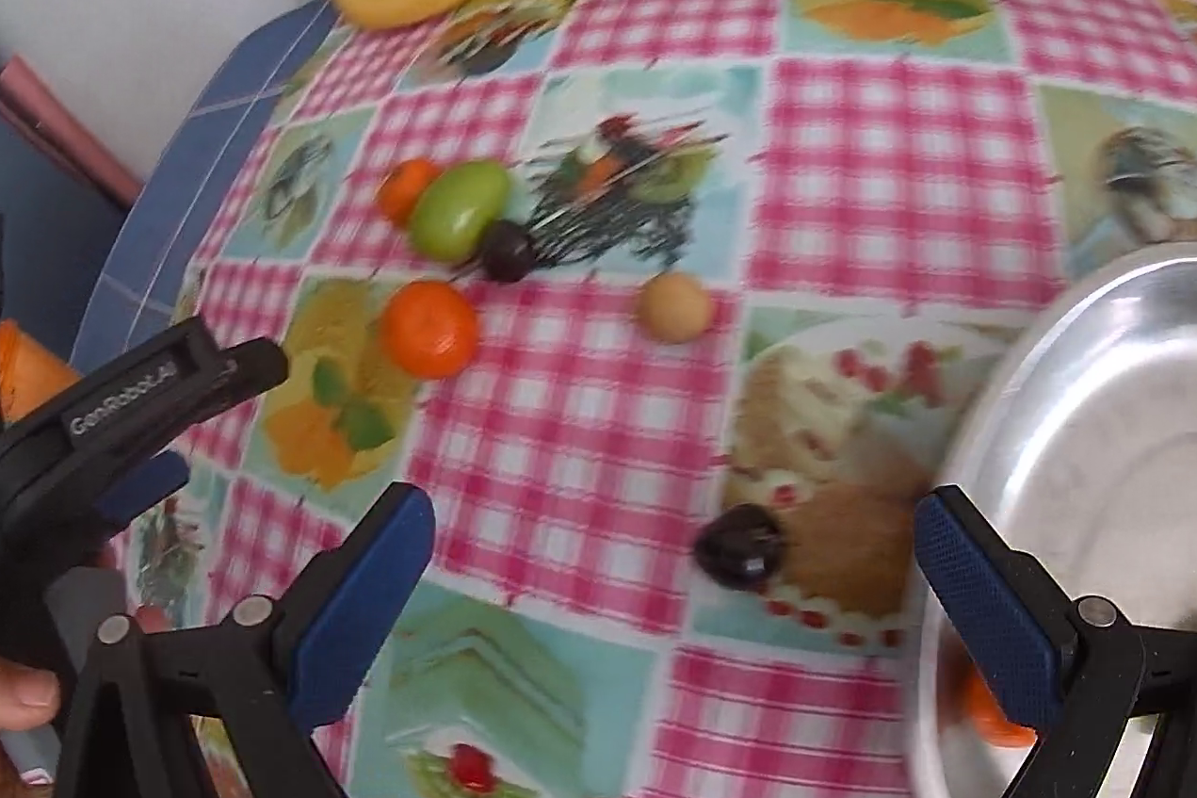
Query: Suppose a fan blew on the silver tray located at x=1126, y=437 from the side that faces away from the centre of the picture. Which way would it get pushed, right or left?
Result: left
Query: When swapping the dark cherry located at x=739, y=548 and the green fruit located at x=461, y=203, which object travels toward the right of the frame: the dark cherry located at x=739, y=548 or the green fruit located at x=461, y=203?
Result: the green fruit
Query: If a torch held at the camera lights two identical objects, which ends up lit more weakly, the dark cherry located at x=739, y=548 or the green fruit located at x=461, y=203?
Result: the green fruit
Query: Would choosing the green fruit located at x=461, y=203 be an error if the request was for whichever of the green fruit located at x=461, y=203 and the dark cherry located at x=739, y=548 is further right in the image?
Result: yes
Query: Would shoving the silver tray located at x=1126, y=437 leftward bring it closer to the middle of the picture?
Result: yes
